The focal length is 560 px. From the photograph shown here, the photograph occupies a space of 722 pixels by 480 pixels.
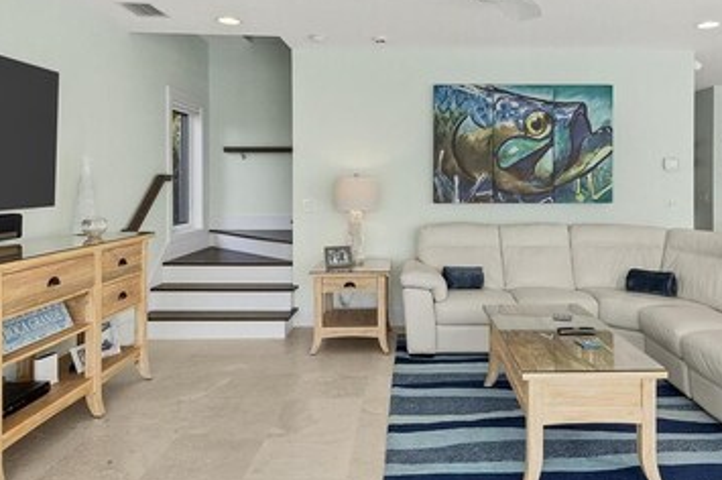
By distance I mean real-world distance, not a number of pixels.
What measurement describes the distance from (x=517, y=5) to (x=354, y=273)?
2483mm

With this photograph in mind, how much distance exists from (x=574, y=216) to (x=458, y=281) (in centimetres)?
148

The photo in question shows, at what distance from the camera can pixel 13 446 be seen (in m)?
3.26

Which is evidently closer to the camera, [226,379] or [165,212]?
[226,379]

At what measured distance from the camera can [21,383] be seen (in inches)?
131

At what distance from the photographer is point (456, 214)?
521cm

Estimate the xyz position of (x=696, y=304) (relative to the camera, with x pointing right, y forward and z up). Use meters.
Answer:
(2.45, 3.91, -0.46)

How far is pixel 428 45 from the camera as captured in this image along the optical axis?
4.91m

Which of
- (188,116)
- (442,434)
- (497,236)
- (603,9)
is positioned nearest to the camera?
(442,434)

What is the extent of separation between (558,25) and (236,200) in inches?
169

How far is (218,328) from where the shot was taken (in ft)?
16.6

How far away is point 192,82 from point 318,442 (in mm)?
4457

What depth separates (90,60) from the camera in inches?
167

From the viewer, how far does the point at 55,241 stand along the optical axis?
3525 millimetres

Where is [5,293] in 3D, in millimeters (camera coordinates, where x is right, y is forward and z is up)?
(-1547, 2696, -215)

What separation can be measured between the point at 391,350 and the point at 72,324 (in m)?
2.26

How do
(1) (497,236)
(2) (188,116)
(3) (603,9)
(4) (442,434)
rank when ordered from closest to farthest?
1. (4) (442,434)
2. (3) (603,9)
3. (1) (497,236)
4. (2) (188,116)

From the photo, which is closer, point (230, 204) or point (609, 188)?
point (609, 188)

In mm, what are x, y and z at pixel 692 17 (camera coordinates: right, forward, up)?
(2493, 3801, 1669)

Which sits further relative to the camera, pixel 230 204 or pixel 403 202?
pixel 230 204

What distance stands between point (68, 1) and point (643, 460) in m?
4.40

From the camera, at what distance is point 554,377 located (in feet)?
8.20

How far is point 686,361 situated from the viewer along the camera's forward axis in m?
3.26
